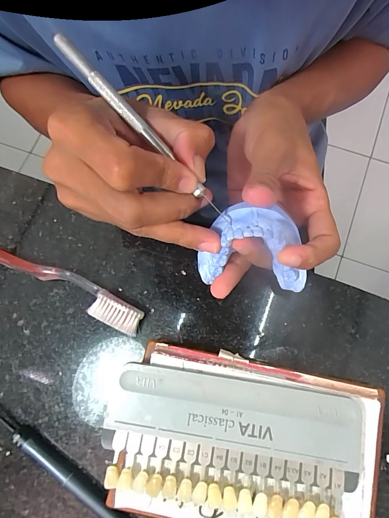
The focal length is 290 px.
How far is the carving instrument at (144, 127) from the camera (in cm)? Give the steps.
Edges: (53, 36), (221, 212)
Physical size ≈ 13.7 cm
Apparent size = sqrt((221 - 53)^2 + (212 - 36)^2) = 243 px
Depth = focal length * physical size / apparent size = 290 * 13.7 / 243 = 16.3 cm
